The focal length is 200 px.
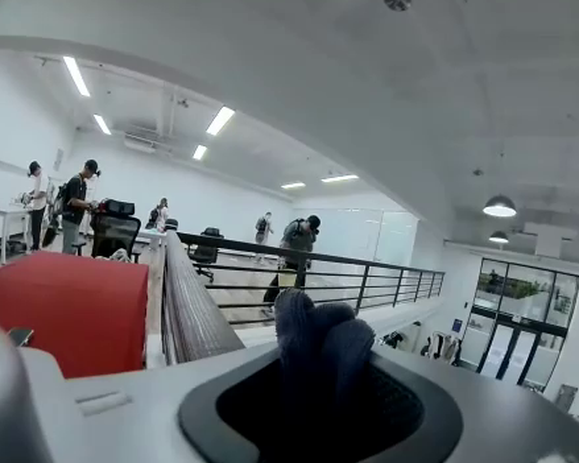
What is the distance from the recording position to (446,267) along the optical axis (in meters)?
5.070

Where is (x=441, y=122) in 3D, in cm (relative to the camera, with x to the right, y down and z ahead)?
(222.4, -176.0, 232.9)

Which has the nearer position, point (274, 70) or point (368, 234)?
point (274, 70)

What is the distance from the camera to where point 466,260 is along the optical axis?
15.260 feet

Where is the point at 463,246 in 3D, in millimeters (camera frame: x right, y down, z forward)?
(5275, 343, 4667)

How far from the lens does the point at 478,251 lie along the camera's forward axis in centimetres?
438.4

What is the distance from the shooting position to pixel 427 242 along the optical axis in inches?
168.31

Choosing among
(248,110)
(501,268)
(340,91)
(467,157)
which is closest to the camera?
(248,110)

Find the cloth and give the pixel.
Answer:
(314, 330)

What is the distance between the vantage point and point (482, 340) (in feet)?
12.393

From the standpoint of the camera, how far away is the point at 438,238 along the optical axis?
187.34 inches

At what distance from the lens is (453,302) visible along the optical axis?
4693 mm

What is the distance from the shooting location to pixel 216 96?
4.567 feet

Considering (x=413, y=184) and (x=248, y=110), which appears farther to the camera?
(x=413, y=184)

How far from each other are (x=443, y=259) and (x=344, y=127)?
572.4 cm

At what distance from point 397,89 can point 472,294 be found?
6.051 m

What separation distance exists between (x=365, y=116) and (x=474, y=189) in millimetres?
3618

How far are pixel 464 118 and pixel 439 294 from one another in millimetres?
5274
